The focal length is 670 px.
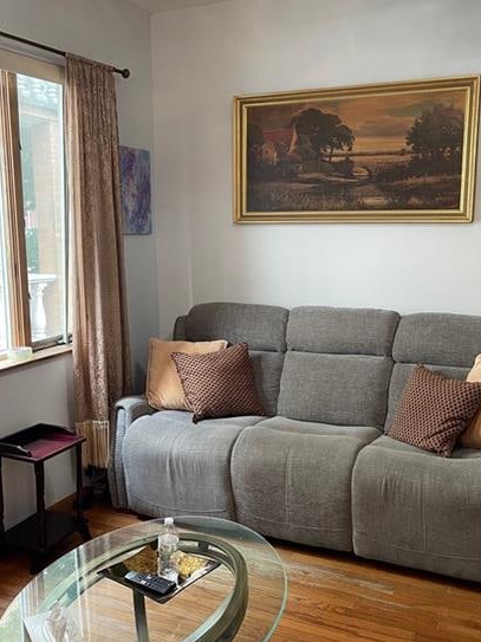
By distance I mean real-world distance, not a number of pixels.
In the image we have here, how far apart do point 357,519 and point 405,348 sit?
96 centimetres

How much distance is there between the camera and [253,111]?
394 cm

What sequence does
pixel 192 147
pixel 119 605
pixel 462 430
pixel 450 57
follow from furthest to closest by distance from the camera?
pixel 192 147 > pixel 450 57 > pixel 462 430 > pixel 119 605

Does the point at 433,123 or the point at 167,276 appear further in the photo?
the point at 167,276

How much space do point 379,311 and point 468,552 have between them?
1303 mm

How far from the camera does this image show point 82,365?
3414 mm

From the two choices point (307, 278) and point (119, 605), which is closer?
point (119, 605)

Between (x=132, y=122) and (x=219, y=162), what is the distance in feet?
1.87

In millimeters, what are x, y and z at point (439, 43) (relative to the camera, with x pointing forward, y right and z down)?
(3506, 1020, -1430)

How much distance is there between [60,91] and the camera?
11.2 ft

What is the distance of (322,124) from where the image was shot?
12.5ft

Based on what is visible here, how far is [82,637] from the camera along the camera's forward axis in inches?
68.9

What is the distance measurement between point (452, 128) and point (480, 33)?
0.47 metres

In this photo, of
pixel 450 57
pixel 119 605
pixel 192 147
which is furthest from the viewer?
pixel 192 147

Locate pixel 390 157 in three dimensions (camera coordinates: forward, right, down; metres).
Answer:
(3.67, 0.81, -0.88)

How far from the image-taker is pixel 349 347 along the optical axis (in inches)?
140

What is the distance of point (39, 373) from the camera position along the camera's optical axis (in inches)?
129

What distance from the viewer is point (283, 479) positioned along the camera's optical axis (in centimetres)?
299

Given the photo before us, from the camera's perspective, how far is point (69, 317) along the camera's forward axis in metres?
3.53

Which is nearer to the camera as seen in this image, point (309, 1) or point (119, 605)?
point (119, 605)

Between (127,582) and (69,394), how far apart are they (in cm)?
162

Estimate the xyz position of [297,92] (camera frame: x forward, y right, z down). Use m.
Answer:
(3.82, 0.32, -1.29)

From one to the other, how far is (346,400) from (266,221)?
1202 millimetres
